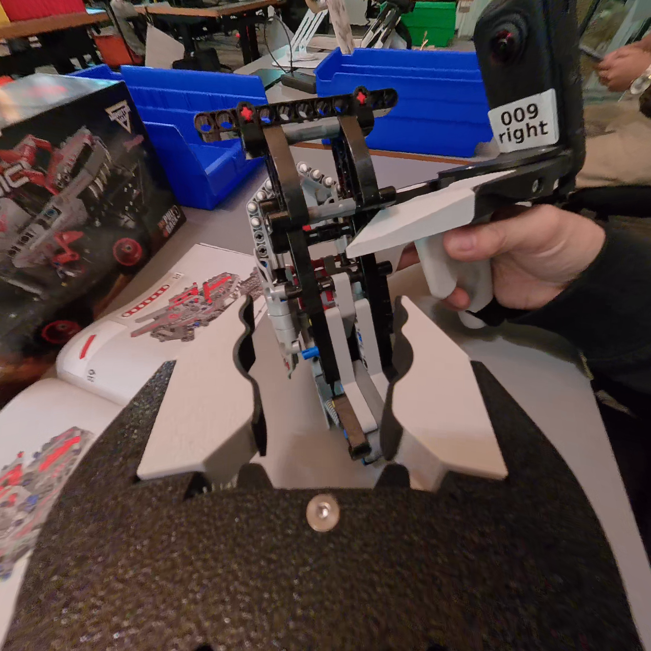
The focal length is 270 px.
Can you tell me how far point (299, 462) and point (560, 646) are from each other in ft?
0.543

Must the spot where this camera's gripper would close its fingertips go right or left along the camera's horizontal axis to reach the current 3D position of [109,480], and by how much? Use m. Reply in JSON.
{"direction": "left", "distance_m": 0.046}

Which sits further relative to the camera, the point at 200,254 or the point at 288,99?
the point at 288,99

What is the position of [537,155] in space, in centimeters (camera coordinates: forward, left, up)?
(14.9, -11.6, 9.3)

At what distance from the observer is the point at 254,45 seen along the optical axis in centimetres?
292.6

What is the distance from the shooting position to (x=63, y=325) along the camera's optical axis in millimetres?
233

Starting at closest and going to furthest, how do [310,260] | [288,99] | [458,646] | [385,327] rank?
[458,646] < [310,260] < [385,327] < [288,99]

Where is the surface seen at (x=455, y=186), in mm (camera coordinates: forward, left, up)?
(142, -68, 72)

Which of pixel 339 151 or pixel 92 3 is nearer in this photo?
pixel 339 151

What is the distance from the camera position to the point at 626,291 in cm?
16.9

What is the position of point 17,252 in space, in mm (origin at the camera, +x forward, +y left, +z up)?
(194, 219, 52)

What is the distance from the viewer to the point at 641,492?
197mm

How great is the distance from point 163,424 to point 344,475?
5.69 inches

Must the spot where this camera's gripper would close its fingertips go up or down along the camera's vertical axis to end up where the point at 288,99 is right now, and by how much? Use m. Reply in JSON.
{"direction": "up", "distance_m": 0.544}

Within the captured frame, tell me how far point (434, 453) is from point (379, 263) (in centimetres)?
9.8

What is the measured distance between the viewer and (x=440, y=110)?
421 millimetres

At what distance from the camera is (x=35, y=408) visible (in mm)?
196

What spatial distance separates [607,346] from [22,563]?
0.389 metres

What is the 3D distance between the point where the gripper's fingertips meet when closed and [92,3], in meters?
5.447

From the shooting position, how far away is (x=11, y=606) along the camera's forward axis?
0.142 m

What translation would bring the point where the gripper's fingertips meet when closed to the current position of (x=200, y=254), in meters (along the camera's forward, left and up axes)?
(0.167, 0.146, 0.069)

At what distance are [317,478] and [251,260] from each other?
233 mm

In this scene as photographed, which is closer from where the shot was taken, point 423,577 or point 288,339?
point 423,577

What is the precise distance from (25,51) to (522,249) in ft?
7.278

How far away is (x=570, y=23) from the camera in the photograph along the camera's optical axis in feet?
0.467

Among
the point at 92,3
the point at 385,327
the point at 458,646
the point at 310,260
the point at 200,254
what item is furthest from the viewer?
the point at 92,3

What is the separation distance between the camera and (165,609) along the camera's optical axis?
1.56 inches
